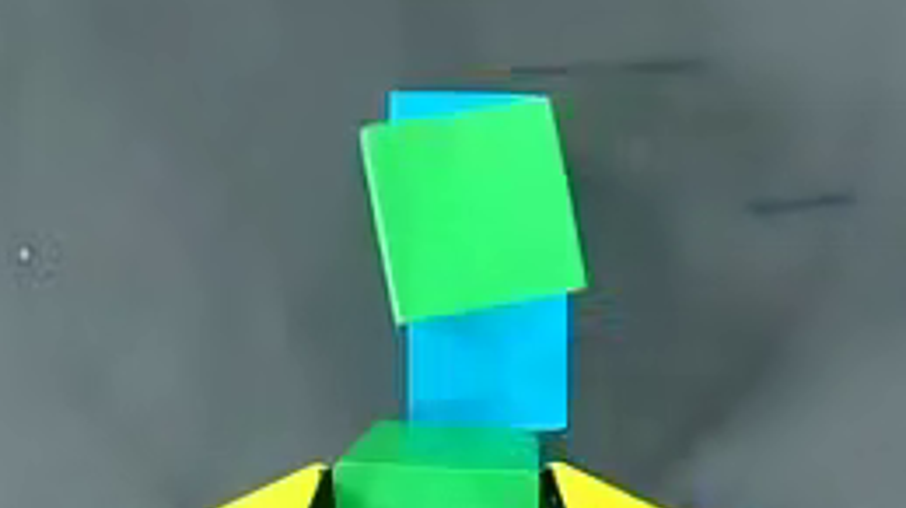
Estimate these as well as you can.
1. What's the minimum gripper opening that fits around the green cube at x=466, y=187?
About 29 mm
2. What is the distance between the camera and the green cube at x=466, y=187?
About 109 mm
